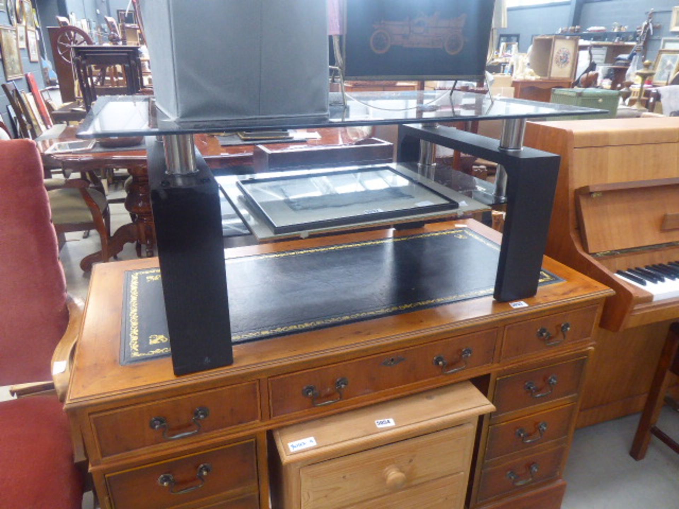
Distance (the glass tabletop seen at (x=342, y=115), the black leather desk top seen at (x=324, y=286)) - 43 cm
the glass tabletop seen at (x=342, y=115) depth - 135 cm
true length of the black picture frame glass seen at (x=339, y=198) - 46 cm
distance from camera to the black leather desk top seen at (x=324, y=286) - 159 cm
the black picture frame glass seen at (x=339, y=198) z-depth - 150 cm
